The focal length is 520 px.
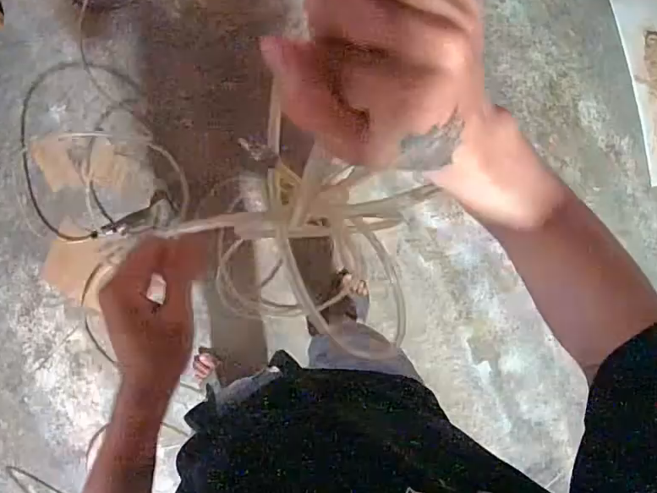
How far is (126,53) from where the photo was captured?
141.1cm

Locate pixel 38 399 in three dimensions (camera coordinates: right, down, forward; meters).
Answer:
(-0.815, 0.463, 1.291)

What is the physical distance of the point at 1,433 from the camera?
1244 mm

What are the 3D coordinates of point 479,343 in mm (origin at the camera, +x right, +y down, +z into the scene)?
(464, 294, 1521)

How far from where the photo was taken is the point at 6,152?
1.32 metres

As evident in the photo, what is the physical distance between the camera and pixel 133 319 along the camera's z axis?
0.35 m

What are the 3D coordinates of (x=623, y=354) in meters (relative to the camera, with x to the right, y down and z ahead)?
(0.202, 0.075, 0.305)

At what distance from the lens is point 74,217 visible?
1357 mm

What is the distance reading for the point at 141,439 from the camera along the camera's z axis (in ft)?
1.18

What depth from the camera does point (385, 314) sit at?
1.50 metres

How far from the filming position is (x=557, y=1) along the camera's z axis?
1.73 m

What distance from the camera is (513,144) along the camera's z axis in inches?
10.31
